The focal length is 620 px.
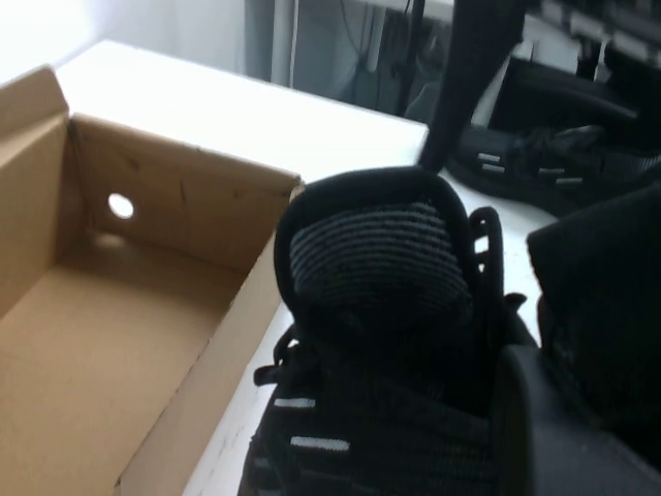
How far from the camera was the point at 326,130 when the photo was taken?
2.610 ft

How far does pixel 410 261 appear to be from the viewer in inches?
6.40

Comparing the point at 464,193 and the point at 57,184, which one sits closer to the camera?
the point at 57,184

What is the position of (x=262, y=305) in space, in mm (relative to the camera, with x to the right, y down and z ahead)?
(-49, 33, 482)

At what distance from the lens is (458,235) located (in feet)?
0.53

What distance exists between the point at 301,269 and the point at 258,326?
34.3 centimetres

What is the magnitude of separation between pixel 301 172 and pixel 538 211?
0.27 meters

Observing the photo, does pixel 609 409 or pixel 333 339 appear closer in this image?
pixel 609 409

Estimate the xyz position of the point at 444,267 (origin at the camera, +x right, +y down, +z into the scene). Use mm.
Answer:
(30, 1, 162)

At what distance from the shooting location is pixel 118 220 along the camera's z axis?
23.08 inches

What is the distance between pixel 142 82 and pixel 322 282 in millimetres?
752

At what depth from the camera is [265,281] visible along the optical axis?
465mm

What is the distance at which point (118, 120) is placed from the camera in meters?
0.76

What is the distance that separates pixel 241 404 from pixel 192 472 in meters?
0.06

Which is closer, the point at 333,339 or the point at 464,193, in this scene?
the point at 333,339

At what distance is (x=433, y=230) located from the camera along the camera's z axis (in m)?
0.16

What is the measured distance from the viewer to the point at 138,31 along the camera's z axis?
98.3 cm

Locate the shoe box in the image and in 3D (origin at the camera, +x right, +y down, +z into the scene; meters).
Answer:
[94,362], at (-0.182, 0.078, 0.494)
